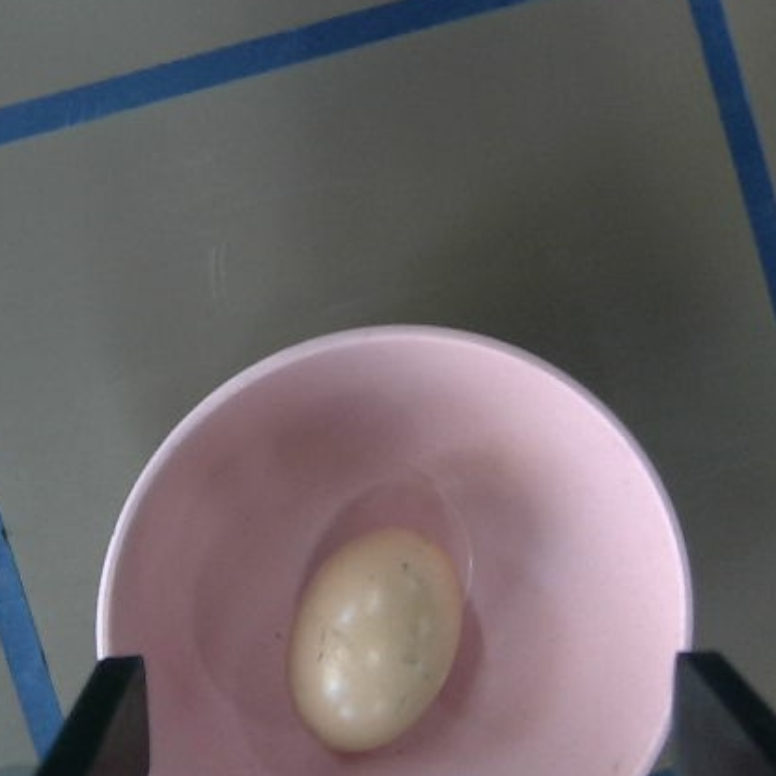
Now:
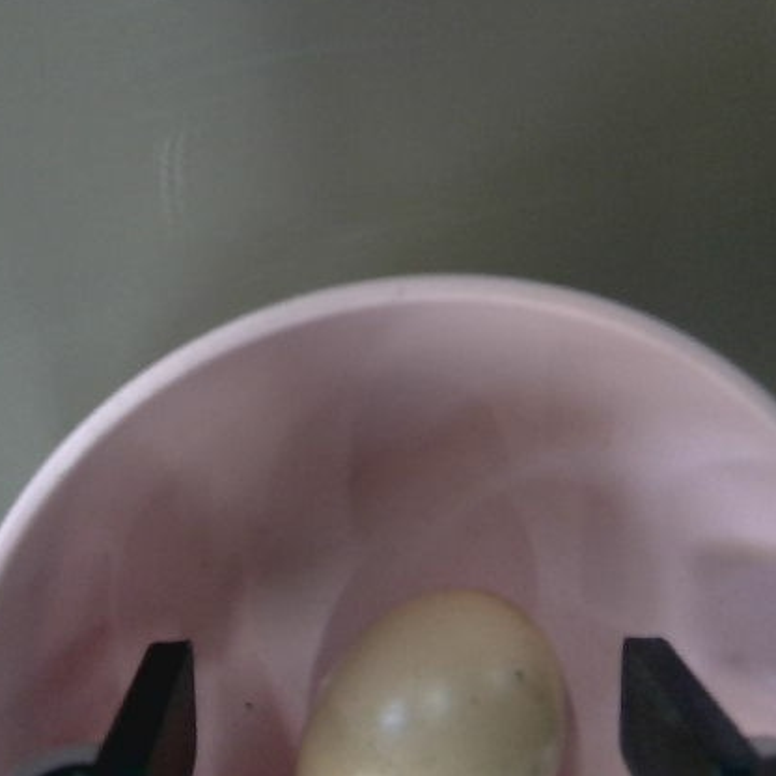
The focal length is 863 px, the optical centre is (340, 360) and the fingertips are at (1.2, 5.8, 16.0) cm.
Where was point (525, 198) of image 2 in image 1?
[453, 277]
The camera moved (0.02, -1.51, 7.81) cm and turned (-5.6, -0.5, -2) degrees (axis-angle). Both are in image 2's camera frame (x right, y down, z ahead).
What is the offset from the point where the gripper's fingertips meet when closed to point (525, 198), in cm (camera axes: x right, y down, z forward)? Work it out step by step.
In image 1: (453, 277)
Lens distortion: small
Without the rotation = (453, 277) rotated by (5.6, 0.5, 2) degrees = (467, 195)
Shift in x = 467 - 525 = -58 px
Pixels from centre = 467 - 340 = 127 px
Depth = (focal length * move right - pixels from centre * move ahead) / shift = (863 * 0.02 - 127 * 7.81) / (-58) = (17.26 - 991.87) / (-58) = -974.61 / (-58) = 16.8 cm
Right of the camera = (x - centre x) * depth / focal length = (525 - 340) * 16.8 / 863 = 3.6 cm
Down from the camera = (y - centre y) * depth / focal length = (198 - 360) * 16.8 / 863 = -3.2 cm
Offset = (right, down, depth) - fingertips = (3.6, -3.2, 16.8) - (1.2, 5.8, 16.0) = (2.4, -9.0, 0.8) cm
Is that point where the fingertips would close? no
